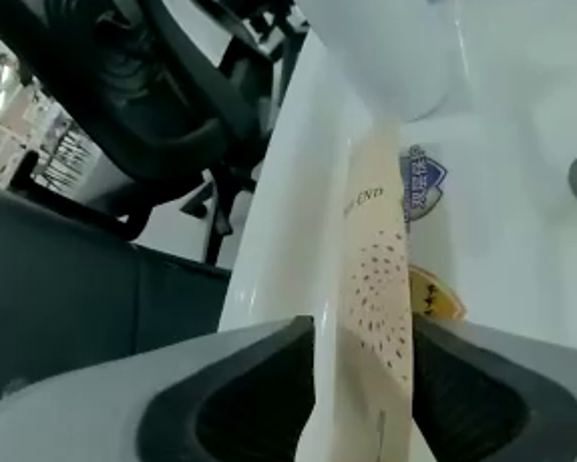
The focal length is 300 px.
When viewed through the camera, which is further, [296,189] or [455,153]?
[296,189]

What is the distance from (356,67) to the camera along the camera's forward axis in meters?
0.12

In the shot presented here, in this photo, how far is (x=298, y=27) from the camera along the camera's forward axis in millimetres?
1000

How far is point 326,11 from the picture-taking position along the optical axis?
0.10m

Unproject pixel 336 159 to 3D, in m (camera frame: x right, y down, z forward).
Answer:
(0.025, -0.037, 0.152)

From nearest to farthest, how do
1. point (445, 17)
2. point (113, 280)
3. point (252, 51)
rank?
1. point (445, 17)
2. point (113, 280)
3. point (252, 51)

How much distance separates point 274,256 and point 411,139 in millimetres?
89

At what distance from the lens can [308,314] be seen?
0.13 m

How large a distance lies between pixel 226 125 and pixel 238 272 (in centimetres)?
43.4

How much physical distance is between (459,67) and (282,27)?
42.19 inches

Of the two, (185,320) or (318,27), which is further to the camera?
(185,320)

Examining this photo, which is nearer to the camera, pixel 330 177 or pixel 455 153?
pixel 455 153

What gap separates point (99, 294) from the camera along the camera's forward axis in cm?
24.9

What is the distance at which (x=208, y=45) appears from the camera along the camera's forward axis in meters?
0.48

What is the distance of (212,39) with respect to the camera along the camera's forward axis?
0.48 meters

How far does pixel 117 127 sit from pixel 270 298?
422mm

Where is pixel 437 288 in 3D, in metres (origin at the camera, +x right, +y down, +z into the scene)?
(0.058, 0.025, 0.113)

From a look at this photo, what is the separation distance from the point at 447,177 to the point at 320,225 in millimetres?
64

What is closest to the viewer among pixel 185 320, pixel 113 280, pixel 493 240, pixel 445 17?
pixel 493 240

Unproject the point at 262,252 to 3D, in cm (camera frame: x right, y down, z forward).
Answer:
(-1.3, 1.0, 15.3)

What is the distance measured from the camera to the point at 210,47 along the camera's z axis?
47.9cm

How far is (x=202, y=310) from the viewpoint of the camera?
1.062 feet
